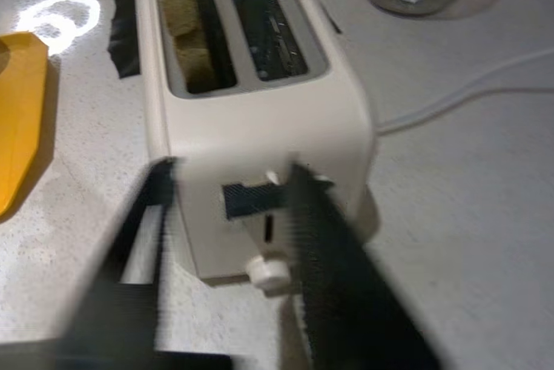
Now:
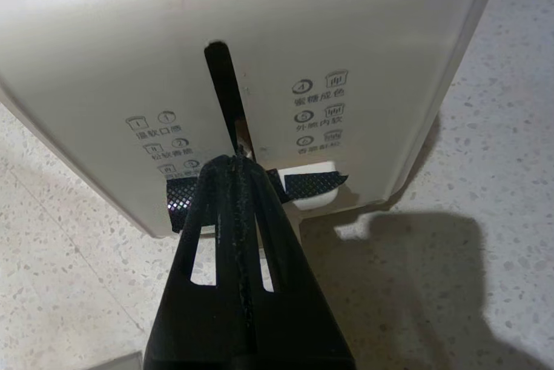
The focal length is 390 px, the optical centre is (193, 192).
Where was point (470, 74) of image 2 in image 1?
[392, 220]
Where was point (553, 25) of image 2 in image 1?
[448, 206]
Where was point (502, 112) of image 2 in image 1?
[404, 250]
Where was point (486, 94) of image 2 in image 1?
[398, 236]
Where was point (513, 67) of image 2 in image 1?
[418, 224]
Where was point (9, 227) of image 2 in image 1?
[70, 229]
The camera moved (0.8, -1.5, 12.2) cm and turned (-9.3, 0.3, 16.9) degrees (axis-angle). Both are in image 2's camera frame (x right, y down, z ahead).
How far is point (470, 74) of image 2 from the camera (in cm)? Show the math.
Match in image 1: (392, 220)
Lens distortion: small
With the camera's turn undone = (392, 220) rotated by (9.3, -0.3, -16.9) degrees = (382, 98)
Parallax in x = 382 - 470 = -88 px
Pixels from centre = 382 - 193 = 189 px
Depth = (focal length × move right - pixels from centre × move ahead) / parallax = (390 × 0.8 - 189 × 12.2) / (-88) = (312 - 2305.8) / (-88) = -1993.8 / (-88) = 22.7 cm
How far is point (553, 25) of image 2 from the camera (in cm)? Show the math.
Match in image 1: (448, 206)
Lens distortion: too large to triangulate
Depth by eye ≈ 22.0 cm
